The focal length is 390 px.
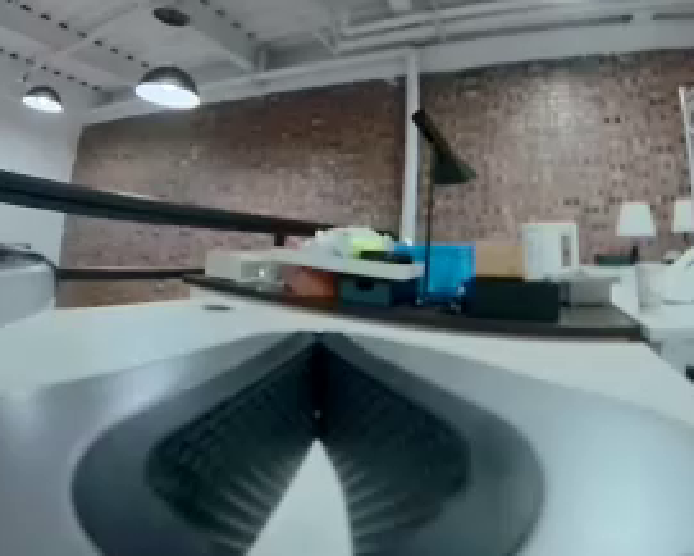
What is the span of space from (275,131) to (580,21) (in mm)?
2924

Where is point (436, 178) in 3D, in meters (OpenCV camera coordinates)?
(0.245, -0.259, 1.004)

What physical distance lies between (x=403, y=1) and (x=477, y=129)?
1.157m

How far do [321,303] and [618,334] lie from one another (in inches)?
25.90

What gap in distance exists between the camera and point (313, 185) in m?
3.422

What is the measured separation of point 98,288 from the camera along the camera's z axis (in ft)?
14.609

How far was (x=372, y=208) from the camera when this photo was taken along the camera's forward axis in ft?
10.484

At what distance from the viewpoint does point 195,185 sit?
4.017 m

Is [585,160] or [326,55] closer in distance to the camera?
[585,160]

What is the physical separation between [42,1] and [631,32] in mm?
5406

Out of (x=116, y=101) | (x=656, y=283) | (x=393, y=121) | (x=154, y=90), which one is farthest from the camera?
(x=116, y=101)

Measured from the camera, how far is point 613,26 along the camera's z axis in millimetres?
2205

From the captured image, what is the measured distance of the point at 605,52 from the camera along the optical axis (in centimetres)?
228.9

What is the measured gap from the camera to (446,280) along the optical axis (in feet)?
3.899

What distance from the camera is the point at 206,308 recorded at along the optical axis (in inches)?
27.78

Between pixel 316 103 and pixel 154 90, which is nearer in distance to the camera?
pixel 154 90

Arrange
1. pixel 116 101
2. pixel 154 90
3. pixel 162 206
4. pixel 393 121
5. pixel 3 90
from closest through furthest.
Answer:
pixel 162 206, pixel 154 90, pixel 393 121, pixel 3 90, pixel 116 101

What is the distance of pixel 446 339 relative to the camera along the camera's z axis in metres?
0.631

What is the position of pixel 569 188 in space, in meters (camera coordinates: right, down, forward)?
(1.613, -0.556, 2.546)

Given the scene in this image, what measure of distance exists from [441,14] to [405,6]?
0.291 metres

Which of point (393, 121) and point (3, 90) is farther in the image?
point (3, 90)

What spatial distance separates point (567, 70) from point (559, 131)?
50.5 centimetres

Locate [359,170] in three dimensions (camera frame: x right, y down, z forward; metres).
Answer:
(0.118, -0.911, 3.224)
